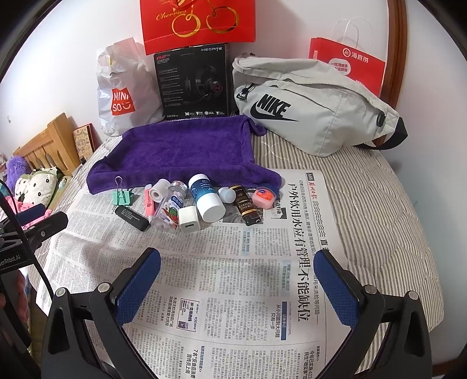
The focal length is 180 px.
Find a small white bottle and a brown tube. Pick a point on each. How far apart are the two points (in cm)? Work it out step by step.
Small white bottle: at (210, 205), depth: about 24.1 cm
Brown tube: at (248, 212), depth: about 26.1 cm
Offset in the image plane: about 5.5 cm
Depth offset = 26.1 - 24.1 = 2.0 cm
Straight-line distance = sqrt(offset in the image plane^2 + depth offset^2) = sqrt(5.5^2 + 2.0^2) = 5.9 cm
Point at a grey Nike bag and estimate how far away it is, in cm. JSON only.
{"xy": [303, 100], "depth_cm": 31.4}
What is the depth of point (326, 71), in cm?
28.4
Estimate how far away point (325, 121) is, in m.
0.298
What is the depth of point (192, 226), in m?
0.242
